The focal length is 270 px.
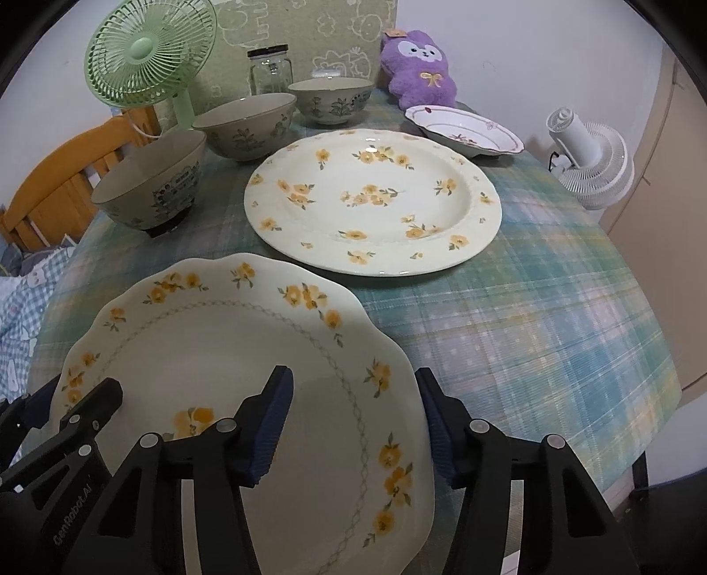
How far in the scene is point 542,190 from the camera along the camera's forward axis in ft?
0.875

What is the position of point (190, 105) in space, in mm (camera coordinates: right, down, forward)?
(-294, -359, 333)

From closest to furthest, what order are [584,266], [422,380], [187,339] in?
[422,380] → [187,339] → [584,266]

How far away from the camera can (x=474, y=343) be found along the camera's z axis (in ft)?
0.508

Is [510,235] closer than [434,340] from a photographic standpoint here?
No

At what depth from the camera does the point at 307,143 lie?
0.235 m

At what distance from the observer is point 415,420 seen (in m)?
0.099

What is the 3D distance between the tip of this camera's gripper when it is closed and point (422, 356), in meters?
0.045

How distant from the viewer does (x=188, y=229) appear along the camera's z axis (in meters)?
0.217

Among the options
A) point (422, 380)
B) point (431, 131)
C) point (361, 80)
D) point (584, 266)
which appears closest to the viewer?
point (422, 380)

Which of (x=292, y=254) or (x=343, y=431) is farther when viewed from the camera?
(x=292, y=254)

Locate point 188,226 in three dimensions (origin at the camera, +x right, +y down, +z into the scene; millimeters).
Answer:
(-157, -73, 219)

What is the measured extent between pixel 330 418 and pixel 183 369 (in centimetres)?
9.3

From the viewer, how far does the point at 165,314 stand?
0.478 ft

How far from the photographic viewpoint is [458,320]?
0.164 m

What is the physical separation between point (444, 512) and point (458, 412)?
0.069 meters

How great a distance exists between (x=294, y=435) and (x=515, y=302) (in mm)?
169

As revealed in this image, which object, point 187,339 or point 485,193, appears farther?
point 485,193

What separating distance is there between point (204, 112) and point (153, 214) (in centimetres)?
48.3

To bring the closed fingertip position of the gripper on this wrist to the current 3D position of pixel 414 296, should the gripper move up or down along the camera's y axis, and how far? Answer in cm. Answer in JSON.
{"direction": "up", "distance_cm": 4.1}

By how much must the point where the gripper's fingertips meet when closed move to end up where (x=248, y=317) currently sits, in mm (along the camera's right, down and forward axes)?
(-61, -28, 22)

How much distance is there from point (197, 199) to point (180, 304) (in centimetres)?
16.0

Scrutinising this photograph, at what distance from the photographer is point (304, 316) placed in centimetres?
14.3

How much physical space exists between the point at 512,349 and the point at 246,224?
0.742ft

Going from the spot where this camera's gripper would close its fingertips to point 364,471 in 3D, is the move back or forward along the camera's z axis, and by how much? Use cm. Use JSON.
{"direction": "back", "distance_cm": 2.6}

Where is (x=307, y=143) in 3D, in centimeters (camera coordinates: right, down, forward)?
(-4.4, -15.9, 23.6)

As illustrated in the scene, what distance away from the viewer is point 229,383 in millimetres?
134
